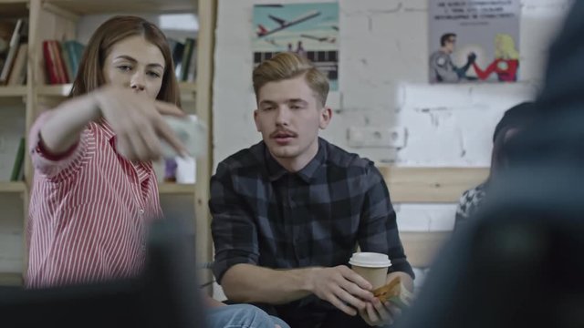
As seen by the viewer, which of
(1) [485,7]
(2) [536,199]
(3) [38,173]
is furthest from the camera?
(1) [485,7]

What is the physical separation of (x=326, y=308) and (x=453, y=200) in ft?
3.06

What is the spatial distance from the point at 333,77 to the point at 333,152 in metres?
0.87

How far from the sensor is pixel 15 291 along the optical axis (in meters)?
0.32

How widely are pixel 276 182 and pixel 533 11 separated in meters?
1.33

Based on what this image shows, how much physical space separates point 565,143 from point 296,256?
4.11ft

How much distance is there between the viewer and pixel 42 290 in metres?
0.31

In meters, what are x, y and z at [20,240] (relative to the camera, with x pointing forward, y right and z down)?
(2.80, -1.19, 0.33)

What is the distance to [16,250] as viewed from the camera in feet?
9.22

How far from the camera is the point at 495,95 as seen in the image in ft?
7.60

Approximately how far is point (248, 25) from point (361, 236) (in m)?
1.25

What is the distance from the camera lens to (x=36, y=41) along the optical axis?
259 cm

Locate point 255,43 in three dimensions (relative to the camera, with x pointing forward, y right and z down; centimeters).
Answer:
(246, -14, -47)

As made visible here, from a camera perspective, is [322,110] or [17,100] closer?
[322,110]

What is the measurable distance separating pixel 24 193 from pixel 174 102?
4.94ft

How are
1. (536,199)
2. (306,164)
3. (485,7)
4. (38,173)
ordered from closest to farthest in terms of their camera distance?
(536,199) → (38,173) → (306,164) → (485,7)

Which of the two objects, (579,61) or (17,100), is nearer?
(579,61)

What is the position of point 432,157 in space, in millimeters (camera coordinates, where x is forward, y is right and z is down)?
(2361, 521, -25)

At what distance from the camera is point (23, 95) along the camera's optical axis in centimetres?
258

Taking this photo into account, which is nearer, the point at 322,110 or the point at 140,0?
the point at 322,110

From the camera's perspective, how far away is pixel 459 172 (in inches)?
91.4

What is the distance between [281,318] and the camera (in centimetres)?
139

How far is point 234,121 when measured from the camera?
2455 millimetres
